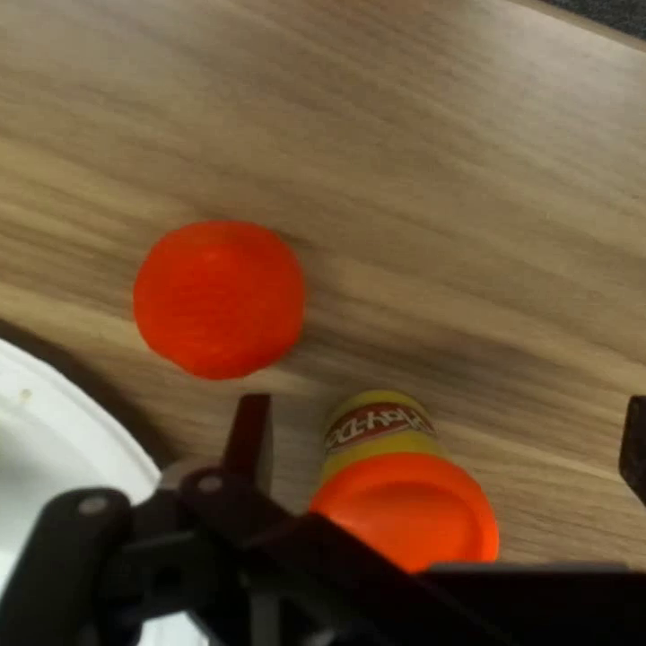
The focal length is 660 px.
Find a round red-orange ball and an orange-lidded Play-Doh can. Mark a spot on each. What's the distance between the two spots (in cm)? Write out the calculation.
Round red-orange ball: at (220, 299), depth ≈ 15.6 cm
Orange-lidded Play-Doh can: at (408, 511), depth ≈ 16.6 cm
Offset across the image ≈ 7.0 cm
Depth offset = 16.6 − 15.6 = 1.0 cm
Distance = √(offset across the image² + depth offset²) = √(7.0² + 1.0²) = 7.1 cm
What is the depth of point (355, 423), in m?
0.198
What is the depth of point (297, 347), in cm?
21.0
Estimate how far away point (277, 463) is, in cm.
22.6
